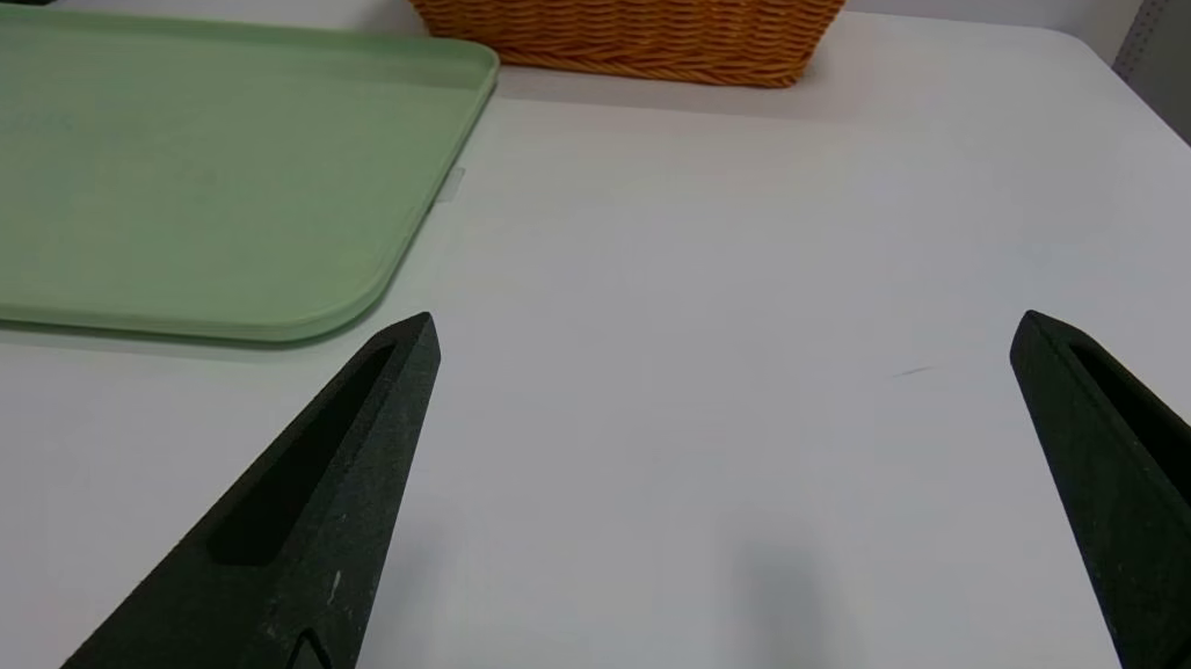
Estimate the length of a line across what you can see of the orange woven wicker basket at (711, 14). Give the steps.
Actual span ~ 23.4 cm
Edges: (422, 16), (833, 16)
Span in the image = 833 - 422 = 411 px
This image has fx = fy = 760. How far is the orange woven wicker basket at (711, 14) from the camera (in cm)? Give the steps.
Distance = focal length * actual span / span in the image = 760 * 23.4 / 411 = 43.3 cm
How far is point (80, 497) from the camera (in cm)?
20.9
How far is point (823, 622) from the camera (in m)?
0.195
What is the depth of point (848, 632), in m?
0.194
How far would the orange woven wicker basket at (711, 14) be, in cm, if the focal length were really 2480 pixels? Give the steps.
Distance = focal length * actual span / span in the image = 2480 * 23.4 / 411 = 141.2 cm
